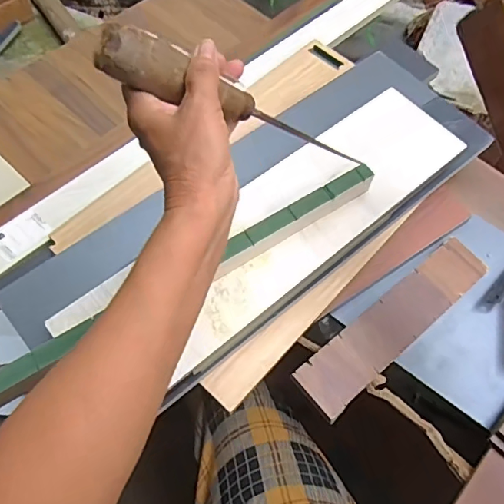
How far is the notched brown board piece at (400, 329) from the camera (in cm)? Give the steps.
Edge pixels: (311, 399), (467, 247)
Physical size ≈ 24.1 cm
Size in pixels = √((467 - 311)² + (399 - 247)²) = 218 px
Focal length ≈ 490 px
Distance = focal length · physical size / size in pixels = 490 · 24.1 / 218 = 54.2 cm
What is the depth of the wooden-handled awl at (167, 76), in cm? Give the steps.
Edge pixels: (100, 32), (362, 163)
Physical size ≈ 21.6 cm
Size in pixels = √((362 - 100)² + (163 - 32)²) = 293 px
Distance = focal length · physical size / size in pixels = 490 · 21.6 / 293 = 36.1 cm
